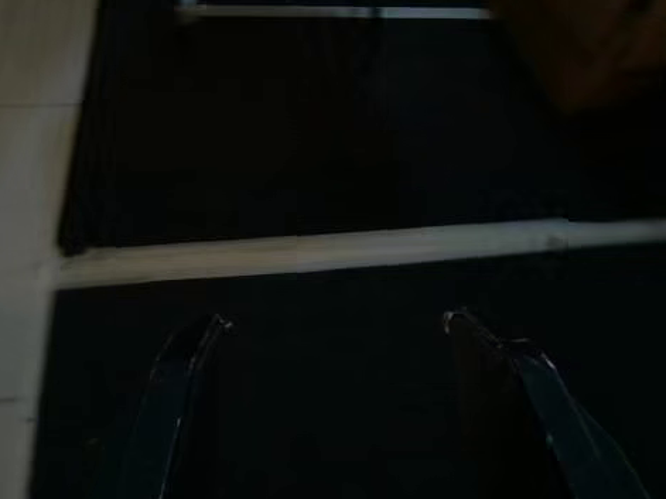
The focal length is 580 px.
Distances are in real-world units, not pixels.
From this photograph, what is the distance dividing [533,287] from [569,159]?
0.298m

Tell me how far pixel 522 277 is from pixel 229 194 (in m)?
0.480

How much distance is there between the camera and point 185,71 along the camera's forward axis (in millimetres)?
1088

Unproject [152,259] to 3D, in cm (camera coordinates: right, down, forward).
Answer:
(-27.2, 1.5, 85.7)

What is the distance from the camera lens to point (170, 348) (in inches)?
3.69

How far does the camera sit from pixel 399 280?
885mm

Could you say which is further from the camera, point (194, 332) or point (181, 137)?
point (181, 137)

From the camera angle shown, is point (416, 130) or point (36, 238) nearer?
point (36, 238)

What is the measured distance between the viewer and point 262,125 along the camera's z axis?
3.388 feet

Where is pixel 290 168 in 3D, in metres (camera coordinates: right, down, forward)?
(-0.073, -0.137, 0.983)

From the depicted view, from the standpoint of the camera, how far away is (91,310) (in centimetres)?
80.7

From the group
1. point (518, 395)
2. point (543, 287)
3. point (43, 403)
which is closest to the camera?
point (518, 395)

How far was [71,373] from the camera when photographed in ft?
2.479

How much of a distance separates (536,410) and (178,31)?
121.9 centimetres

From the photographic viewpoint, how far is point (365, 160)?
101.1cm

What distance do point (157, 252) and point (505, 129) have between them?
66.6 centimetres

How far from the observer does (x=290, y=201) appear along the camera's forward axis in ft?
3.097

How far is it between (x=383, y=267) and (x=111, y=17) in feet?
2.530

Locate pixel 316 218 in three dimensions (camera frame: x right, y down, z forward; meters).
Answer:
(-0.028, -0.050, 0.931)

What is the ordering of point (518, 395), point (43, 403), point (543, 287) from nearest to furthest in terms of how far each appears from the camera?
1. point (518, 395)
2. point (43, 403)
3. point (543, 287)

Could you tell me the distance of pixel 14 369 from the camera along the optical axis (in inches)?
29.88

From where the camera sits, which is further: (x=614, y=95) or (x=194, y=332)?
(x=614, y=95)

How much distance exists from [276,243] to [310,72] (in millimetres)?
405
